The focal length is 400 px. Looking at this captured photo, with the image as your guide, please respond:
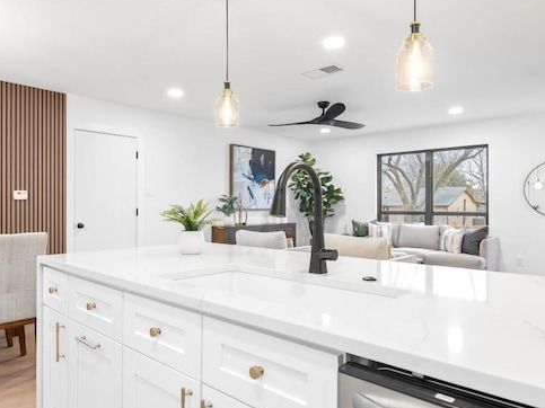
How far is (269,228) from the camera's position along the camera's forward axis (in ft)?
21.3

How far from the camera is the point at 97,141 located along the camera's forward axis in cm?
475

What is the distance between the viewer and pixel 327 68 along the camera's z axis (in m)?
3.71

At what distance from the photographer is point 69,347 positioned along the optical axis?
5.51ft

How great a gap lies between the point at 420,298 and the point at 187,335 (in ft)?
2.15

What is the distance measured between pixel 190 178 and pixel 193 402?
15.9ft

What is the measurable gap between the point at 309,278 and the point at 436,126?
579 cm

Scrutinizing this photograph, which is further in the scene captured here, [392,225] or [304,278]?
[392,225]

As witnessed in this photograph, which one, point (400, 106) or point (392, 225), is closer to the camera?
point (400, 106)

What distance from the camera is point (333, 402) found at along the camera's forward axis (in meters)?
0.81

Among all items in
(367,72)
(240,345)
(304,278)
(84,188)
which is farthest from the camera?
(84,188)

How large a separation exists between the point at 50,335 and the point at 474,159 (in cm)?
621

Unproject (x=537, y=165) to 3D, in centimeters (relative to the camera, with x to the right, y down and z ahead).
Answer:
(358, -53, 568)

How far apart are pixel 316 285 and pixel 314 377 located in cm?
64

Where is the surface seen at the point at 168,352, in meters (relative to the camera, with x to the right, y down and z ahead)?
(-0.32, 0.45, 1.21)

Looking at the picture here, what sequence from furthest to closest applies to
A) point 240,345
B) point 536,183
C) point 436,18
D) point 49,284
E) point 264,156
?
point 264,156, point 536,183, point 436,18, point 49,284, point 240,345

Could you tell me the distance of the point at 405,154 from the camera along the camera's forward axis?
6943 millimetres

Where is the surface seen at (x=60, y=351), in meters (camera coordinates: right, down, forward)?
(-0.94, 0.65, 1.73)

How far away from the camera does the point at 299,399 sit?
0.88 meters

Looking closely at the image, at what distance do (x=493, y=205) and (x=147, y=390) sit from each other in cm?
598

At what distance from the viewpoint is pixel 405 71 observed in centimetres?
166

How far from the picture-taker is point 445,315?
3.11 feet
